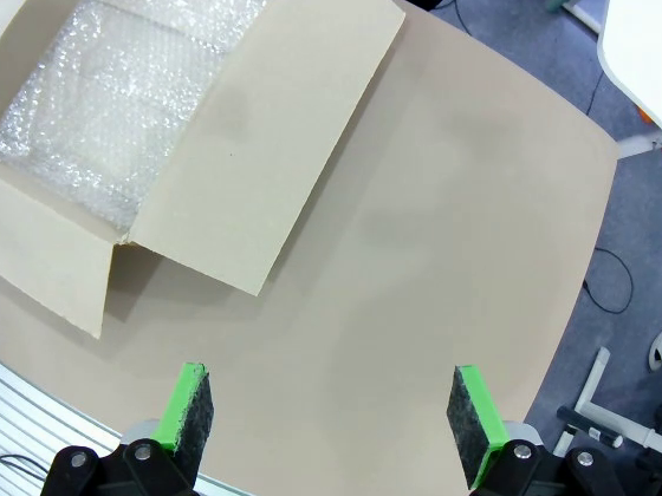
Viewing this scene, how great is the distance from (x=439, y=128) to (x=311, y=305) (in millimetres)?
242

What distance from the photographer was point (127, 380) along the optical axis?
0.411 meters

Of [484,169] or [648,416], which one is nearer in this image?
[484,169]

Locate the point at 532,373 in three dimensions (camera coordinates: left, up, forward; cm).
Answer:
(-24.7, -15.2, 46.8)

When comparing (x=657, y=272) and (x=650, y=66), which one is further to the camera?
(x=657, y=272)

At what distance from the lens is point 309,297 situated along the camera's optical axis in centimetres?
43.7

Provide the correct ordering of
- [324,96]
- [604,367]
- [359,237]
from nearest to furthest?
[324,96] < [359,237] < [604,367]

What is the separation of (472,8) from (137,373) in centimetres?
169.9

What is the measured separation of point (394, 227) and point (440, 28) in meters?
0.256

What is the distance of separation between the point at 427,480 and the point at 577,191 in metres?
0.406

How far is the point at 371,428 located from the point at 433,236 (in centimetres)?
22.2

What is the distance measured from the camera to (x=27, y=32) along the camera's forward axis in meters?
0.337

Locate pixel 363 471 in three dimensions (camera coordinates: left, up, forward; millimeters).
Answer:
(-36, -254, 440)

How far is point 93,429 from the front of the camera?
1.772 ft

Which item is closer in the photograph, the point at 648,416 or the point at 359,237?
the point at 359,237

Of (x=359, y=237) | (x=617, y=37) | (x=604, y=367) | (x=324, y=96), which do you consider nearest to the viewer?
(x=324, y=96)

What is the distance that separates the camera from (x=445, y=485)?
1.480 ft

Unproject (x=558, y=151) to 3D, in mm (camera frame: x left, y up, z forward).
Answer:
(-287, 125, 481)

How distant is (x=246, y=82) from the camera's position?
1.128 feet

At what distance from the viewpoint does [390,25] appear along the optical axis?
42.0cm

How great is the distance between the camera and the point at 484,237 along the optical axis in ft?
1.520

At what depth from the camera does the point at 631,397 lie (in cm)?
145.8

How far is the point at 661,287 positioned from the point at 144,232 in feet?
6.604
